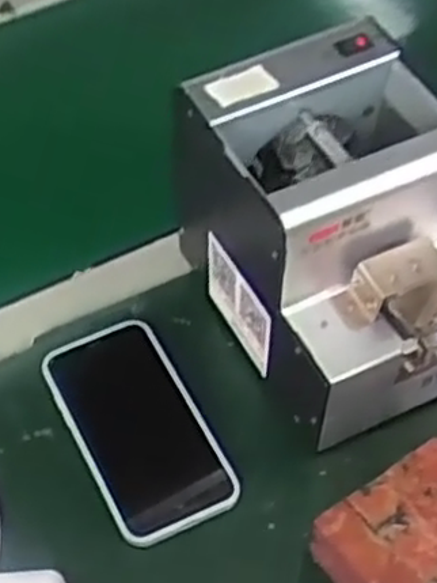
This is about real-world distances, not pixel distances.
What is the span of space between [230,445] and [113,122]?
502 mm

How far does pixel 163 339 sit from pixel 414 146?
7.68 inches

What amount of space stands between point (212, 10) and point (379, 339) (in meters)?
0.554

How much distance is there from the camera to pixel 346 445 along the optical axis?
536 millimetres

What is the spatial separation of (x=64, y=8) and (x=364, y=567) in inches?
23.10

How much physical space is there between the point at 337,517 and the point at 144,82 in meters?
0.588

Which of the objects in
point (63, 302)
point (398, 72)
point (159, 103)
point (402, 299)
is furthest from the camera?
point (159, 103)

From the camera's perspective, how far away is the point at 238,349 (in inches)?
22.75

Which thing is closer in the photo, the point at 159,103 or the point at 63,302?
the point at 63,302

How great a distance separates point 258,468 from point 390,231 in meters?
0.151

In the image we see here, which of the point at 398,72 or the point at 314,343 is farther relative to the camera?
the point at 398,72

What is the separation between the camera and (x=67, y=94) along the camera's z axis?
0.903 metres

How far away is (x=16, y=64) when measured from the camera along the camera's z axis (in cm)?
85.9

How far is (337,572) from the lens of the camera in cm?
46.8

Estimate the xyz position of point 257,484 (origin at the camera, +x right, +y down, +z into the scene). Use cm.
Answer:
(2.3, 11.1, 51.3)

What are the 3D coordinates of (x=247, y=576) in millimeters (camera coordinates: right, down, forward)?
(17, 158, 483)

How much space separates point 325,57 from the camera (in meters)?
0.526

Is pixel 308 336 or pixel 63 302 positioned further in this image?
pixel 63 302

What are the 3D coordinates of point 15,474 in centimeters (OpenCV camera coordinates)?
(-12.1, 10.8, 52.0)

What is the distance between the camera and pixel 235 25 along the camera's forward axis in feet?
3.299

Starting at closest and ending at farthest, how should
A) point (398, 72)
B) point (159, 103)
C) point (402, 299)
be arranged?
point (402, 299) < point (398, 72) < point (159, 103)

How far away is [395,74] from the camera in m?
0.535

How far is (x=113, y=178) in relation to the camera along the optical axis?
1.024 metres
